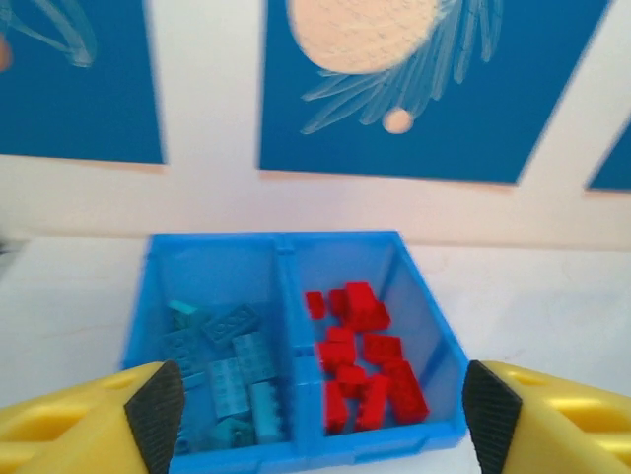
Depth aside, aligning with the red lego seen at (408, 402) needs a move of 0.09 metres right and 0.26 metres down.
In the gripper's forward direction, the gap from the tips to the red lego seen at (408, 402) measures 0.22 metres.
